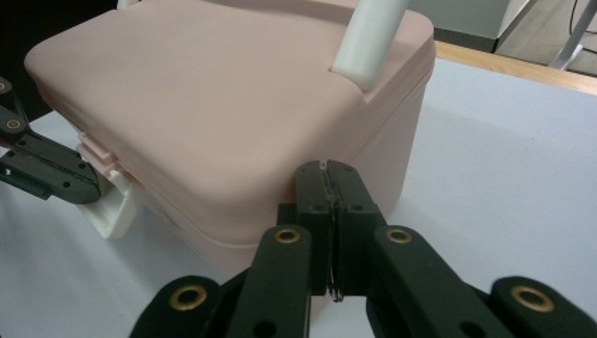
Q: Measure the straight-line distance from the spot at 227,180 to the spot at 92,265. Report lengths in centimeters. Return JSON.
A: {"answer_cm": 24.7}
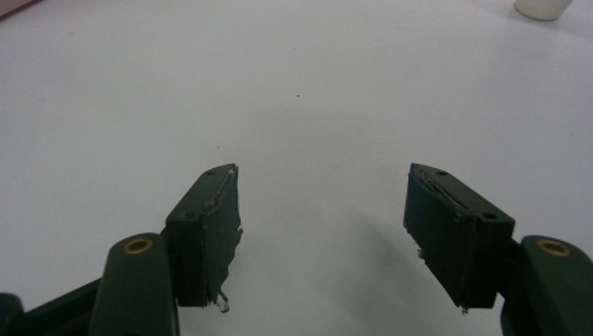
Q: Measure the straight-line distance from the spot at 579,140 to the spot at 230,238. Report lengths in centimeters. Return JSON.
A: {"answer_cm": 17.7}
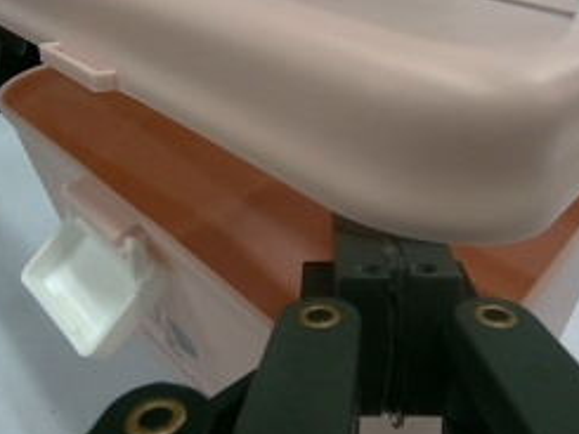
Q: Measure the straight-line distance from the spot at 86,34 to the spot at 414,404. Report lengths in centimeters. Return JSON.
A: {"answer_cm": 11.3}
